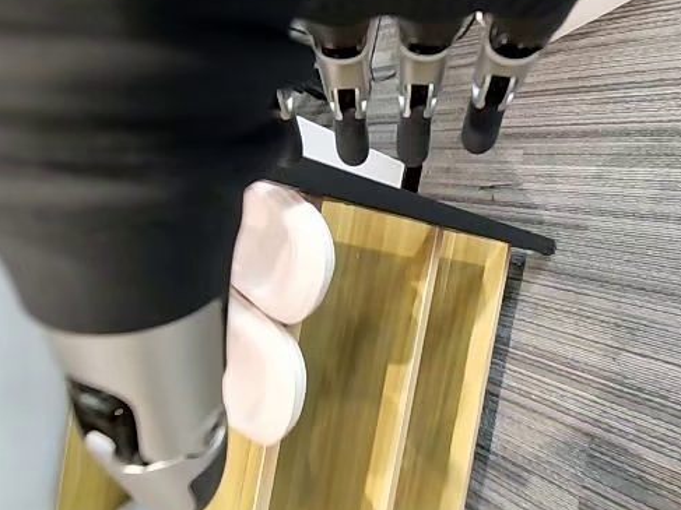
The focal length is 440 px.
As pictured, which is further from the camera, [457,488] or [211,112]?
[457,488]

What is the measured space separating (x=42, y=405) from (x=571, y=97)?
29.31 inches

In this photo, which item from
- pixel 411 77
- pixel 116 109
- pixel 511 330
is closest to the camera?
pixel 116 109

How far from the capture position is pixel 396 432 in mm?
460

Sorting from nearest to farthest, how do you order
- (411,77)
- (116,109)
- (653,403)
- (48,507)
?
(116,109)
(411,77)
(48,507)
(653,403)

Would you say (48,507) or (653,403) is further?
(653,403)

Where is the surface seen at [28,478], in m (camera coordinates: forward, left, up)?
(0.419, 0.298, -0.214)

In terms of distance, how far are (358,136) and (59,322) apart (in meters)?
0.129

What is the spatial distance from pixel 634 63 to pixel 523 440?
1.754ft

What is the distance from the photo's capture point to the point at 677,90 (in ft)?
1.781

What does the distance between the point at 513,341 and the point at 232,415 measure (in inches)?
18.50

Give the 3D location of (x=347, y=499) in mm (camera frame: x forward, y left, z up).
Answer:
(490, -8, -270)

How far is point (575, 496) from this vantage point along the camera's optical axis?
586mm

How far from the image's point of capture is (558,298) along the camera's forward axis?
61.9 centimetres

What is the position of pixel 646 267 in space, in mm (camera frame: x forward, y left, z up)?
(554, -383, -15)

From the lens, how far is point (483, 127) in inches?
6.40

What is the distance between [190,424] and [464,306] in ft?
1.879

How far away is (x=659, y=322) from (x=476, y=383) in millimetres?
231

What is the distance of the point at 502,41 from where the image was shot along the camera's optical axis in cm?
10.5

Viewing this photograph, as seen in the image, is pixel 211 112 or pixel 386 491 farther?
pixel 386 491

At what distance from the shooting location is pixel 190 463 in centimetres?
6.7

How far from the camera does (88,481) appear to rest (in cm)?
43.0

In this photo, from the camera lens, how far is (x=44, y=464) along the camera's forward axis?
1.402 ft
